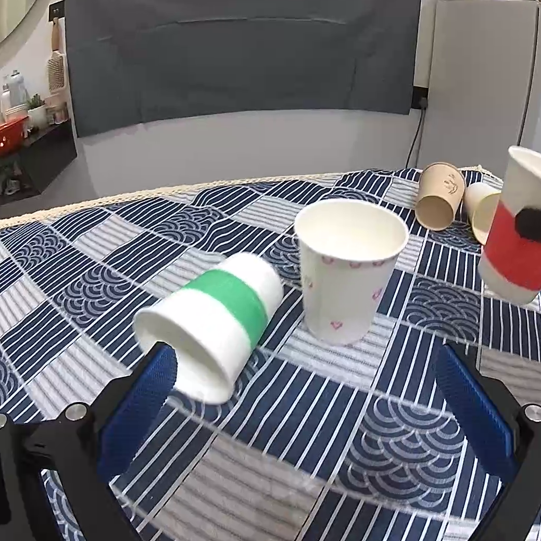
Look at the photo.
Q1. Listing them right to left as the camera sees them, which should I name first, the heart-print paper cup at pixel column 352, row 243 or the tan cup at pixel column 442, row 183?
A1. The tan cup

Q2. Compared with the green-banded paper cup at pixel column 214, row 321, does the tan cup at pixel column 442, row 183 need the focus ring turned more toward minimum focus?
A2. No

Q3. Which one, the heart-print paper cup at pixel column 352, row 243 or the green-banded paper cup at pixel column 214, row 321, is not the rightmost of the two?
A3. The green-banded paper cup

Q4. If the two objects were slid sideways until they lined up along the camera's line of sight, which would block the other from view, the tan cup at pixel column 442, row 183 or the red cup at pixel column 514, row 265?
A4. The red cup

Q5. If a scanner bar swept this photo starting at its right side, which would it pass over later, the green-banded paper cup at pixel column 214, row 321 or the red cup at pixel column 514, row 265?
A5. The green-banded paper cup

